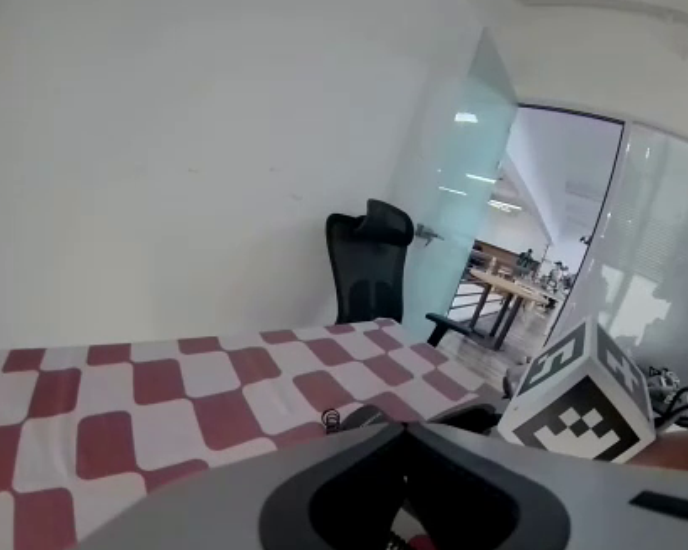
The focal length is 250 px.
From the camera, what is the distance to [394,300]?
1.277 m

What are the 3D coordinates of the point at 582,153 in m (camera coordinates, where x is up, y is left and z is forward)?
(1.109, -1.932, 1.462)

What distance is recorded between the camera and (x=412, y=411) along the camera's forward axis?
33.9 cm

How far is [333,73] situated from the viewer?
0.871m

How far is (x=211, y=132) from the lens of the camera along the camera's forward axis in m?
0.745

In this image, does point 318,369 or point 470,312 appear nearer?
point 318,369

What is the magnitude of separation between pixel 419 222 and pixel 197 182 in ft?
3.754

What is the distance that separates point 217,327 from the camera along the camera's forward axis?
988 millimetres

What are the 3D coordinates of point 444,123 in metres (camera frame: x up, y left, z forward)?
(0.889, -0.537, 1.280)

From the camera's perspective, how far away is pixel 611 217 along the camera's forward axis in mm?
1140

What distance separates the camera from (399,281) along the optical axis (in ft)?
4.267

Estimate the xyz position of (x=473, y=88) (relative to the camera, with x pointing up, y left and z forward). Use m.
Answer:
(1.208, -0.742, 1.281)

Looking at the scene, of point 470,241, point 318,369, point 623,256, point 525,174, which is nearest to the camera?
point 318,369

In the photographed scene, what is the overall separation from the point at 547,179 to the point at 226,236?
2706 millimetres

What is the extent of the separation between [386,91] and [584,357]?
1.276 m

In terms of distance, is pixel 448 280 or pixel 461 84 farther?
pixel 448 280

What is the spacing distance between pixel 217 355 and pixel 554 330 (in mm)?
2045

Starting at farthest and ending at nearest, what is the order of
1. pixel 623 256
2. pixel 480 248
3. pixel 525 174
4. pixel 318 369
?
pixel 480 248
pixel 525 174
pixel 623 256
pixel 318 369

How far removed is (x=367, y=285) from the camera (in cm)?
115.8

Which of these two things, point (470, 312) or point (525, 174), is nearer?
point (525, 174)

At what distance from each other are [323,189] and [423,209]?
0.668 m

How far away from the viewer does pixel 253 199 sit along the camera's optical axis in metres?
0.911

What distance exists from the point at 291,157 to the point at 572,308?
1979mm
